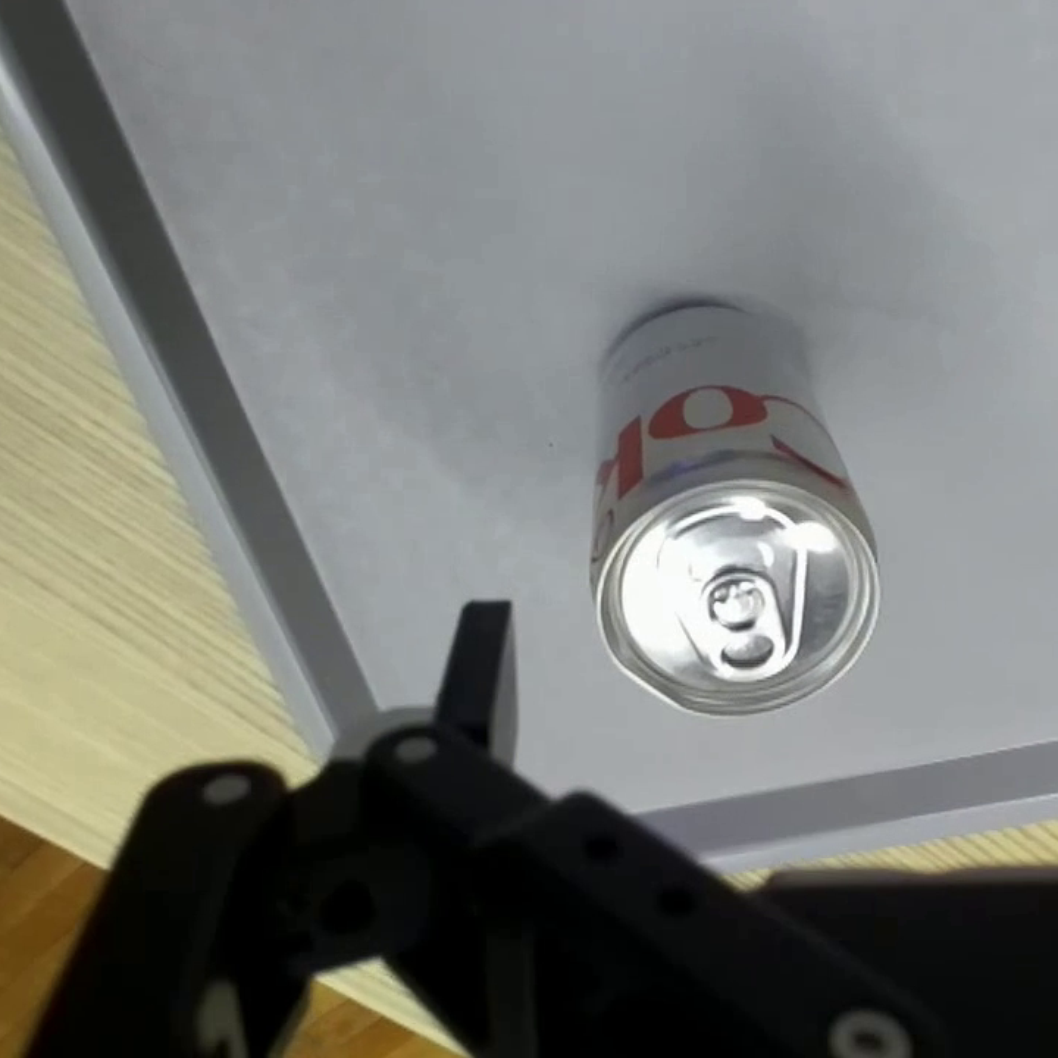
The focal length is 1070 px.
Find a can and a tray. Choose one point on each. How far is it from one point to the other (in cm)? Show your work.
Can: pixel (732, 534), depth ≈ 19.8 cm
Tray: pixel (379, 196), depth ≈ 27.1 cm
Offset in the image plane ≈ 11.6 cm
Depth offset = 27.1 - 19.8 = 7.3 cm
Distance = sqrt(offset in the image plane^2 + depth offset^2) = sqrt(11.6^2 + 7.3^2) = 13.7 cm
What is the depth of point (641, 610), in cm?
20.6
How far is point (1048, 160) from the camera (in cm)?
26.4
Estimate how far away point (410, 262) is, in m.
0.279
